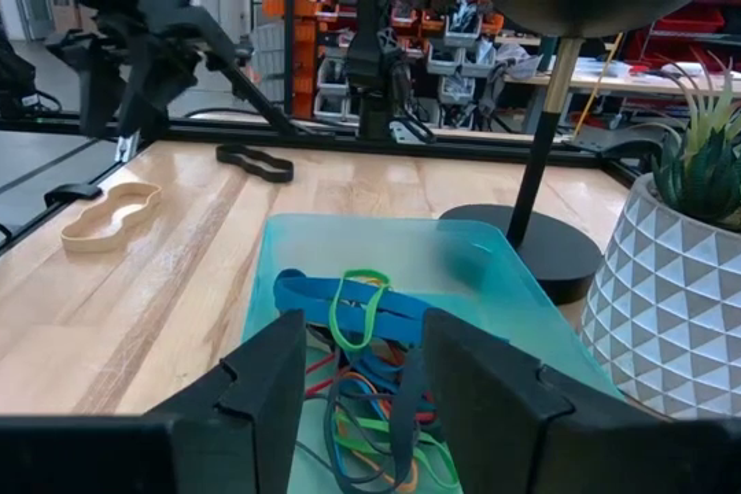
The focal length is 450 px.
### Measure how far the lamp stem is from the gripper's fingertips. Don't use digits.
thirty-four centimetres

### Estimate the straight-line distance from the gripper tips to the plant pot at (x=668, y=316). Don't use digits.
twenty-five centimetres

